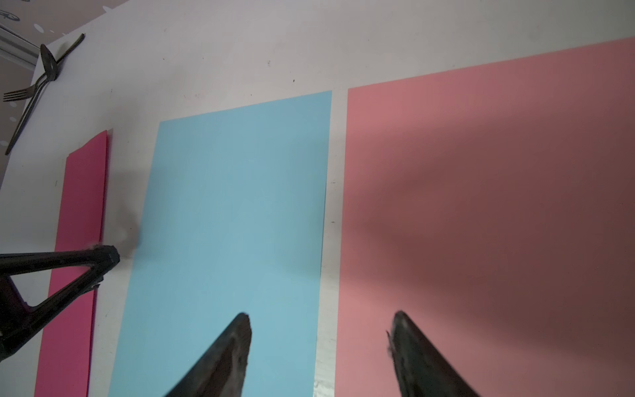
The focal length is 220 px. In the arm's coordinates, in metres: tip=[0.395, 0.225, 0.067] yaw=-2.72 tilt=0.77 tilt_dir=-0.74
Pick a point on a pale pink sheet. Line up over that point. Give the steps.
Pale pink sheet: pixel (488, 228)
Spot straight below the gripper: (357, 300)
Gap right in the picture ≈ 0.077 m
Gap up in the picture ≈ 0.042 m
Picture right, in the arm's axes = (cos(yaw), sin(yaw)) = (cos(-2.72), sin(-2.72)) = (-0.912, -0.409)
Picture up, in the arm's axes = (-sin(yaw), cos(yaw)) = (0.409, -0.912)
Move = gap right · picture right + gap up · picture up = 0.077 · (-0.912, -0.409) + 0.042 · (0.409, -0.912) = (-0.053, -0.070) m
New position = tip + move = (0.395, 0.225) + (-0.053, -0.070) = (0.342, 0.155) m
Length of the move = √((-0.053)² + (-0.070)²) = 0.088 m
Lined up to begin with (within 0.02 m)? 0.088 ≥ 0.02, so no
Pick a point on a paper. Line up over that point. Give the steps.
Paper: pixel (228, 255)
Spot straight below the gripper: (357, 300)
Gap right in the picture ≈ -0.107 m
Gap up in the picture ≈ 0.025 m
Picture right, in the arm's axes = (cos(yaw), sin(yaw)) = (cos(-2.72), sin(-2.72)) = (-0.912, -0.409)
Picture up, in the arm's axes = (-sin(yaw), cos(yaw)) = (0.409, -0.912)
Move = gap right · picture right + gap up · picture up = -0.107 · (-0.912, -0.409) + 0.025 · (0.409, -0.912) = (0.108, 0.021) m
New position = tip + move = (0.395, 0.225) + (0.108, 0.021) = (0.503, 0.246) m
Length of the move = √(0.108² + 0.021²) = 0.110 m
Lined up to begin with (within 0.02 m)? 0.110 ≥ 0.02, so no
